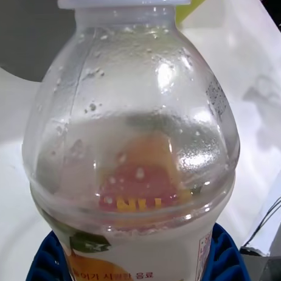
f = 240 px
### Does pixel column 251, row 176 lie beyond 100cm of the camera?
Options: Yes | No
No

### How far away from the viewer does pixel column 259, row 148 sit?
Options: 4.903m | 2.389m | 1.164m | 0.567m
0.567m

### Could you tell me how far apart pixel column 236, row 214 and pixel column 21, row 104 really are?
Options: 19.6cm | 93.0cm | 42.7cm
42.7cm

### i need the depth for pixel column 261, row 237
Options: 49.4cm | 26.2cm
49.4cm

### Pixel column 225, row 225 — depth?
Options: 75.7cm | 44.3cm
44.3cm

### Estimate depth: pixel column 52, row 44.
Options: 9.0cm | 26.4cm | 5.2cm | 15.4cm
26.4cm

